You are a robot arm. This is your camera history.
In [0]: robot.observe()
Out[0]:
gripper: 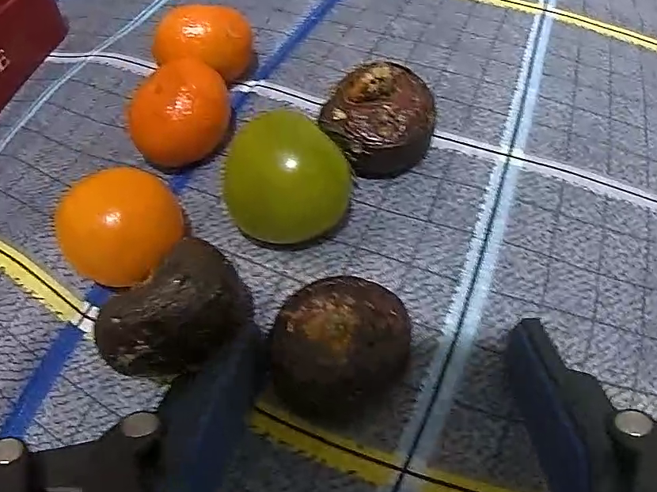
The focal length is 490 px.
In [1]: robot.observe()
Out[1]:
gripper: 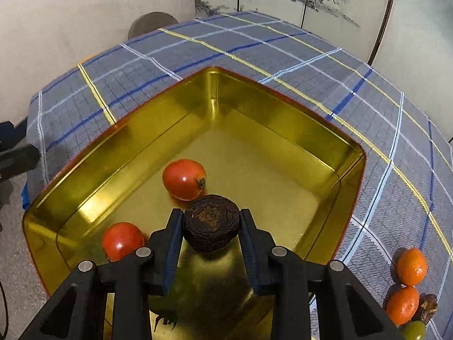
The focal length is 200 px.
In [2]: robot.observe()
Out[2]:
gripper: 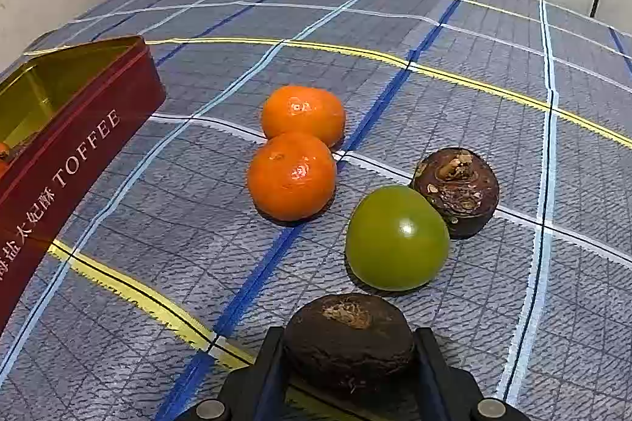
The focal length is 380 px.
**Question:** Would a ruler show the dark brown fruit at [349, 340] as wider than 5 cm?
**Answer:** no

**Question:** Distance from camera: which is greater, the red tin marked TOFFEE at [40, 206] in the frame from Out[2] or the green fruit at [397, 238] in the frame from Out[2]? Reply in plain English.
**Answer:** Probably the red tin marked TOFFEE.

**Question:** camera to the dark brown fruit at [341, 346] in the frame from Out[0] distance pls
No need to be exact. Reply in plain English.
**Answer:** It's 10 cm away.

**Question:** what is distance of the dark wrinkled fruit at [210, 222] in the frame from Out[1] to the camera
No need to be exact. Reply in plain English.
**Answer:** I'd say 10 cm.

